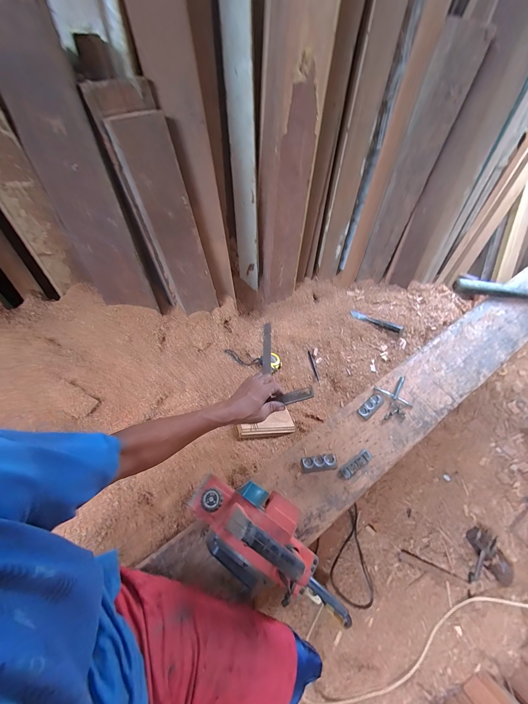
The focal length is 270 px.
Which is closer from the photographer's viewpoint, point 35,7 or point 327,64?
point 35,7

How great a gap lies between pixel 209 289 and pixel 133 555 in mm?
699

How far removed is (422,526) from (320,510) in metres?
0.78

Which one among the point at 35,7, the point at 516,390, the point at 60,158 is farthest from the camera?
the point at 516,390

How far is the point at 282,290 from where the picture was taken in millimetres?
1116

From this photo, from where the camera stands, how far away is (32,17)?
1.286 feet

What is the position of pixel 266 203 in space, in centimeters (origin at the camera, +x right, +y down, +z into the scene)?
(1.0, -49.5, 89.7)

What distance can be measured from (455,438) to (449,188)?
1.09m

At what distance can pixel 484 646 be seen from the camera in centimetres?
91.5

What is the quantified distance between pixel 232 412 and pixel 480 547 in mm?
1166

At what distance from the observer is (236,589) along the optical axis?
51.2 cm

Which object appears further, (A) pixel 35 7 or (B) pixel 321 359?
(B) pixel 321 359

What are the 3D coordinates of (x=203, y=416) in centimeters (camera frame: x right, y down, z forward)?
(-11.5, 12.2, 51.1)

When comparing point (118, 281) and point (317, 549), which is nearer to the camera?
point (118, 281)

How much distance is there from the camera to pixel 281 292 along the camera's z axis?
112.3 centimetres

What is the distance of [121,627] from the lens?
15.01 inches

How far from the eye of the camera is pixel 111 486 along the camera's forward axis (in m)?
0.60

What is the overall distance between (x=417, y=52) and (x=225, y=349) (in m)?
1.08

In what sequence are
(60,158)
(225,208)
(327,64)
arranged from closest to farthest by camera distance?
(60,158)
(327,64)
(225,208)

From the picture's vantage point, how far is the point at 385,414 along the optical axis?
2.296 feet

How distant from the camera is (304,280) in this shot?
3.864ft

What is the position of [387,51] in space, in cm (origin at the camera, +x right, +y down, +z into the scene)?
(34.8, -84.7, 76.0)

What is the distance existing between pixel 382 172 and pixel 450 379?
0.81m
